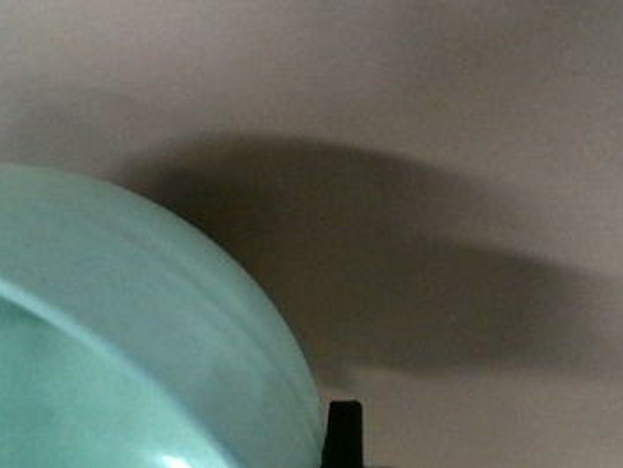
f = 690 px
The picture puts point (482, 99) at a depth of 139mm.
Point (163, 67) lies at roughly 160mm from the camera.
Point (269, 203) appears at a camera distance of 170mm.
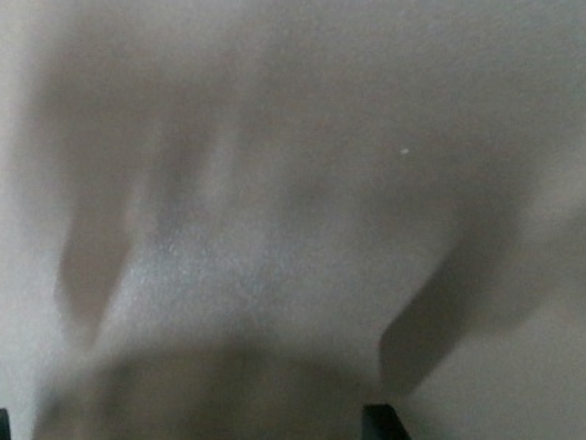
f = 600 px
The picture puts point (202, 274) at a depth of 154mm.
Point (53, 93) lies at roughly 134mm from the camera.
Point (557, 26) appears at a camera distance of 124mm.
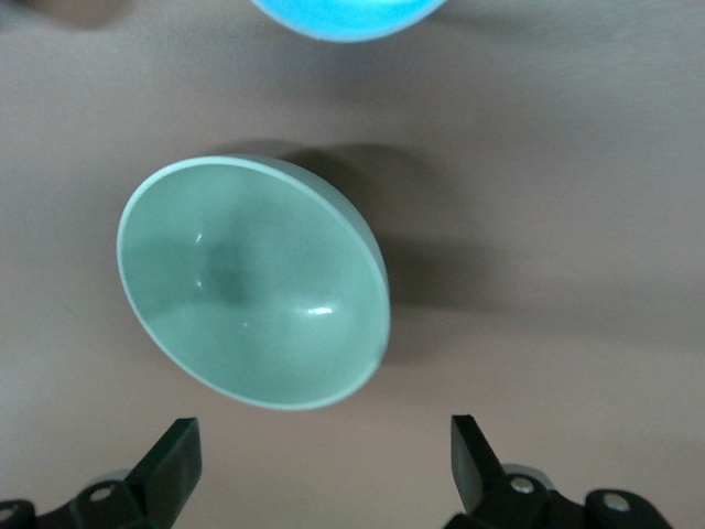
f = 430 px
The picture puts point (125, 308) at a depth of 303mm.
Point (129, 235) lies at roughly 207mm from the camera.
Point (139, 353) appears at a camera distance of 324mm.
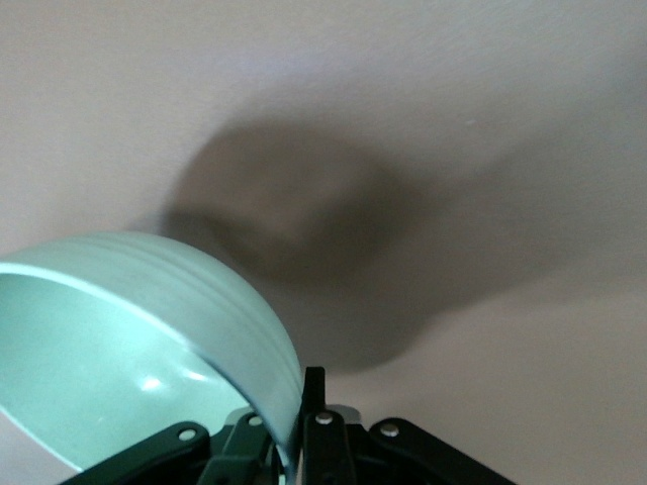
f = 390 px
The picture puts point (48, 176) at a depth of 196mm.
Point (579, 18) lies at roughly 115mm from the camera.
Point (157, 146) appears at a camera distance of 173mm.
